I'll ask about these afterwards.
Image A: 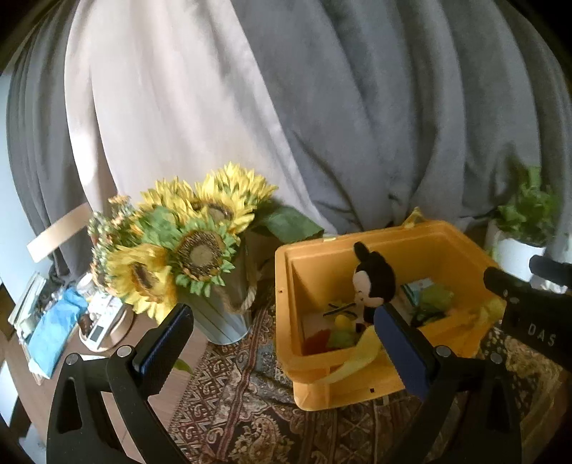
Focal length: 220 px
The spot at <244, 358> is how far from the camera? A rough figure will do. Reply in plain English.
The spot at <244, 358> sits 312 mm from the camera.
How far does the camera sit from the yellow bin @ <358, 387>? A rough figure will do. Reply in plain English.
The yellow bin @ <358, 387> sits 220 mm from the camera.
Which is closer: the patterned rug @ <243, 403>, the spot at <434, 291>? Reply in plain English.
Of the patterned rug @ <243, 403> and the spot at <434, 291>, the one in front from the camera's view is the patterned rug @ <243, 403>.
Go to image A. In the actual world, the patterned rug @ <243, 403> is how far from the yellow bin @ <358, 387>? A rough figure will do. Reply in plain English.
The direct distance between the patterned rug @ <243, 403> and the yellow bin @ <358, 387> works out to 157 mm.
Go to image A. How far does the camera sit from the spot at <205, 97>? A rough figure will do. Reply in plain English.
Seen from the camera, the spot at <205, 97> lies at a depth of 281 mm.
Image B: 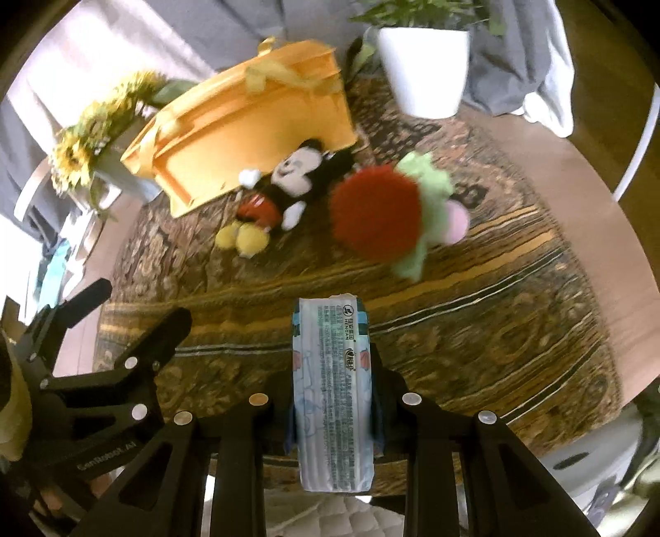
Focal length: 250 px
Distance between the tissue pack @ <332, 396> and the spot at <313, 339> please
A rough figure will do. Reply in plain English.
The distance from the tissue pack @ <332, 396> to the spot at <313, 339> is 20 mm.
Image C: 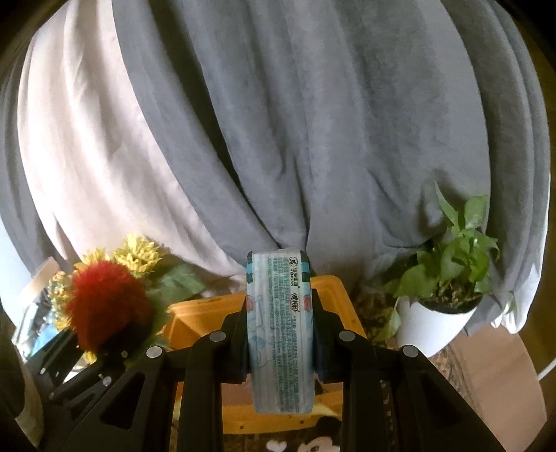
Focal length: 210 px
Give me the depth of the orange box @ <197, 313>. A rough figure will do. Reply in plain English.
From the viewpoint of this photo, the orange box @ <197, 313> is 320 mm away.
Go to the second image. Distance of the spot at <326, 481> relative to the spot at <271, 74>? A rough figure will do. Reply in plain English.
Straight-line distance, the spot at <271, 74> to the spot at <326, 481>: 304 mm.
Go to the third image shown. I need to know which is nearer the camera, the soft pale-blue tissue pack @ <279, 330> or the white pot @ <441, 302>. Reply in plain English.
Depth-wise, of the soft pale-blue tissue pack @ <279, 330> and the white pot @ <441, 302>, the nearer is the soft pale-blue tissue pack.
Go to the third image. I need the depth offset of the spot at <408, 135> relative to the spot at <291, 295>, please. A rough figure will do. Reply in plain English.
Taking the spot at <291, 295> as the reference, the spot at <408, 135> is farther away by 150 mm.
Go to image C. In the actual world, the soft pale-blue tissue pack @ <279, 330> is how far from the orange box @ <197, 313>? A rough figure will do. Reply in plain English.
From the soft pale-blue tissue pack @ <279, 330> to the orange box @ <197, 313> it is 289 mm.
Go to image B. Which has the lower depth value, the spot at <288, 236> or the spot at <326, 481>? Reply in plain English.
Of the spot at <288, 236> and the spot at <326, 481>, the one in front from the camera's view is the spot at <326, 481>.
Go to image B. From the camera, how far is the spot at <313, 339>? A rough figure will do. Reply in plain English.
The depth at the spot at <313, 339> is 84 mm.
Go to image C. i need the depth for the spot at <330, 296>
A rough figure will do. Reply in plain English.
The spot at <330, 296> sits 305 mm from the camera.
